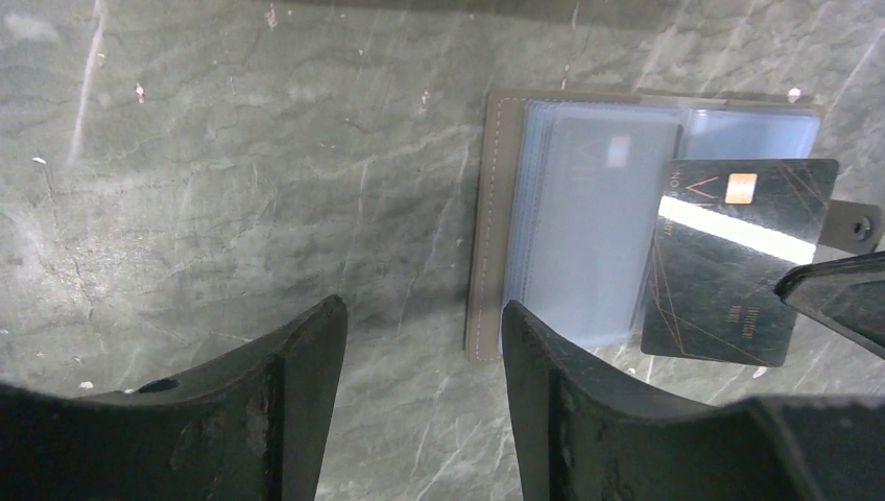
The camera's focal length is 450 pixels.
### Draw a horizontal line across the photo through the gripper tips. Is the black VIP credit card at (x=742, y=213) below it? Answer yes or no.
no

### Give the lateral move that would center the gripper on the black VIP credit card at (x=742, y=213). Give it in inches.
right: 5in

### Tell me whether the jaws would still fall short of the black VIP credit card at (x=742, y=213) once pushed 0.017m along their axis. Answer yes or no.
yes

